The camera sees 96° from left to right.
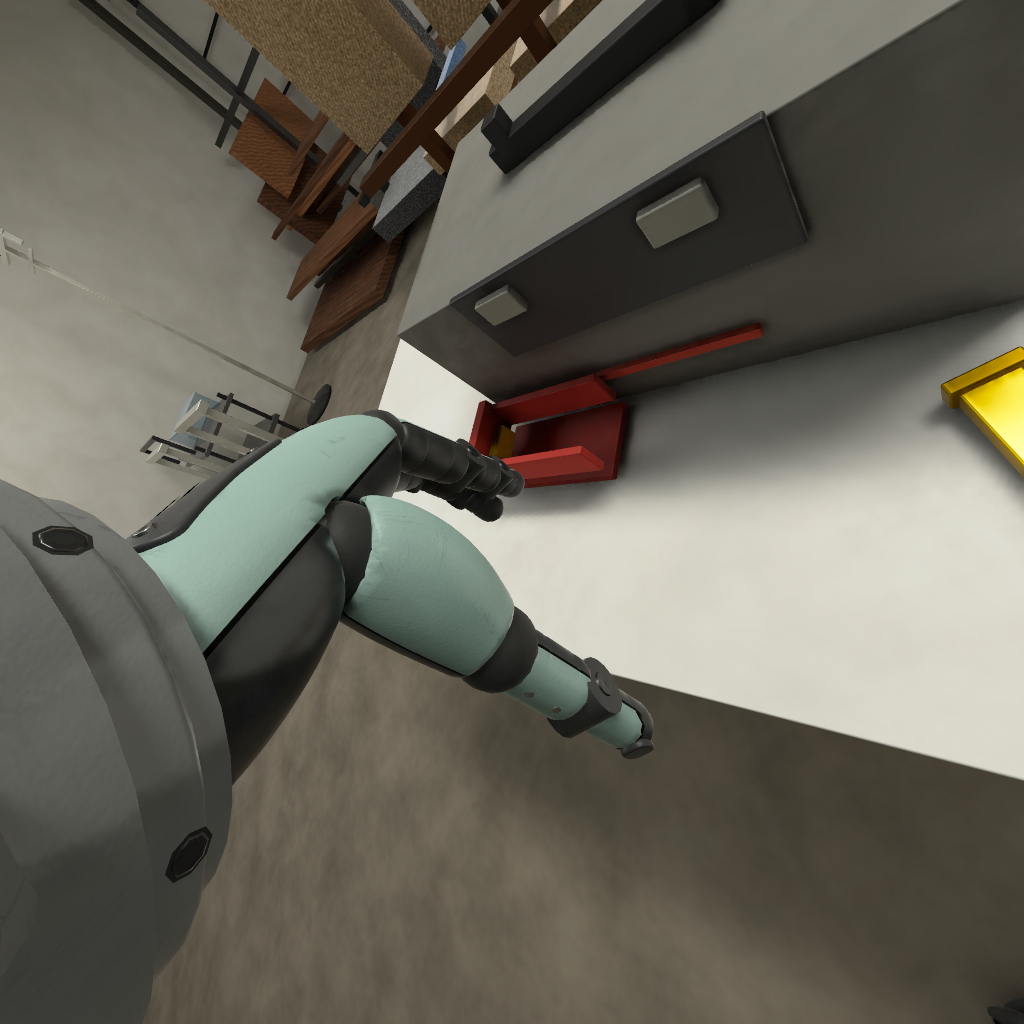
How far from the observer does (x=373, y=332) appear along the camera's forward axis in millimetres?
3696

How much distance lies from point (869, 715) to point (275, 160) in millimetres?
5503

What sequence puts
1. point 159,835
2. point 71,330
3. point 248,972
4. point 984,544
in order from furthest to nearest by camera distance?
point 71,330
point 248,972
point 984,544
point 159,835

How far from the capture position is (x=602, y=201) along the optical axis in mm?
329

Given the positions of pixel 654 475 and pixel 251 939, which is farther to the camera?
pixel 251 939

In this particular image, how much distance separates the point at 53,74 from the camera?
365.6 cm

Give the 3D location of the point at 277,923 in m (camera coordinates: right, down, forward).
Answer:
(-1.025, 1.798, 1.987)

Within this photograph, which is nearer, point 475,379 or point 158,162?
point 475,379

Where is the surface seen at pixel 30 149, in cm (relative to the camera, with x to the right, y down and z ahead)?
(-376.0, -283.1, 355.1)

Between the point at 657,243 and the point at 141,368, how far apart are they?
5.078 metres

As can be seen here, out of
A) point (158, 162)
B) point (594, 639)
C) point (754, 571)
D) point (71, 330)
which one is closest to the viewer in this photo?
point (754, 571)

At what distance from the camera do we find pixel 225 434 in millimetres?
4417

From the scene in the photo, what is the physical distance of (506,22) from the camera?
1.091 meters

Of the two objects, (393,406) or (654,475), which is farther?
(393,406)

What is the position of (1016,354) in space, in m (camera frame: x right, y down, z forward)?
(0.327, -0.102, 0.295)

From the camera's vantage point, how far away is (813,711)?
12.84 inches

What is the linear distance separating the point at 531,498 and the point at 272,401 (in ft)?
16.272

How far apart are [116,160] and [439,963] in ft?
19.637

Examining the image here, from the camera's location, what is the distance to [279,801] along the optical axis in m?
2.311

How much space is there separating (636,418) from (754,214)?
0.809 ft

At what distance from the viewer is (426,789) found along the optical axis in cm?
163.6

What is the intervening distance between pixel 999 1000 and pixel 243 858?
2.925 metres

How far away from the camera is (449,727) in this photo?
165.8 cm
